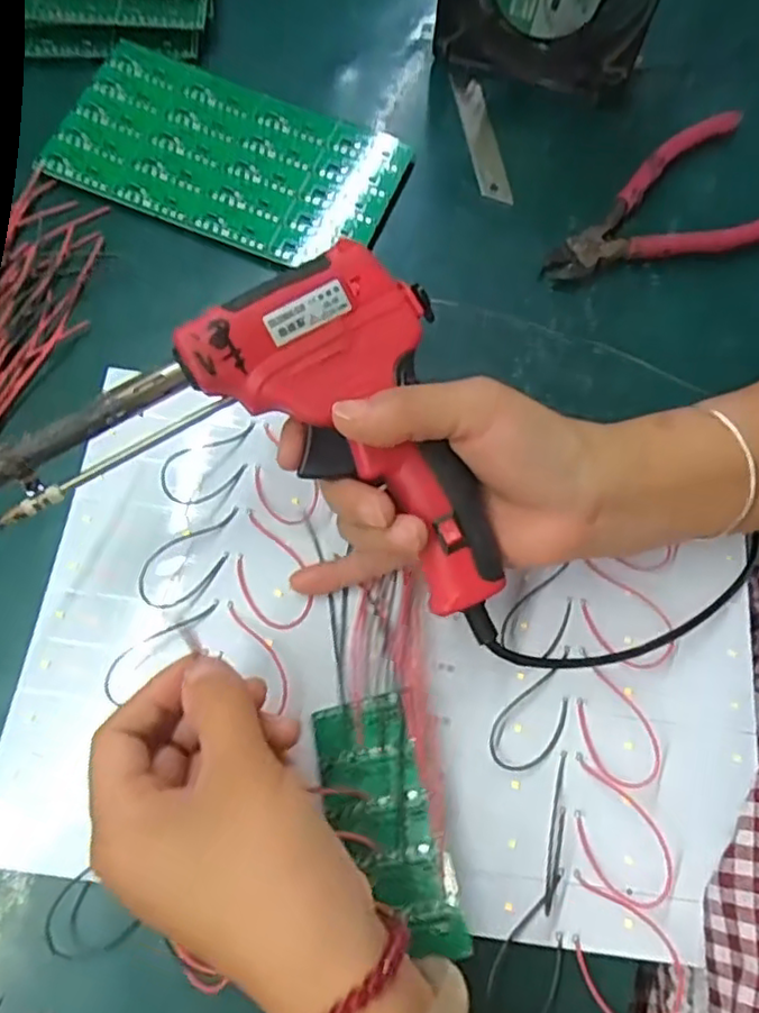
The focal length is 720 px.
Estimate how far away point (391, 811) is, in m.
0.28
